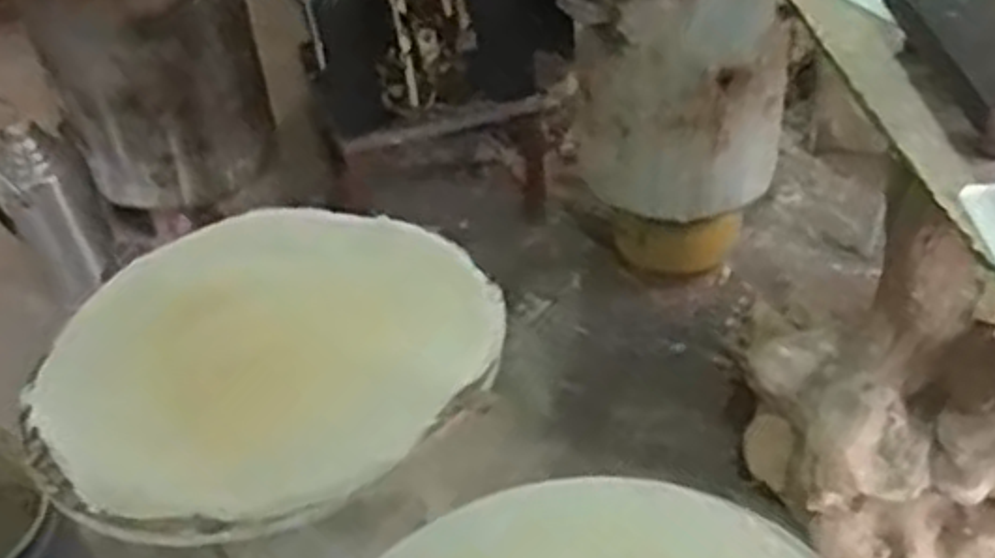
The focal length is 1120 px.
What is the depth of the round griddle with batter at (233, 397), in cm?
94.8
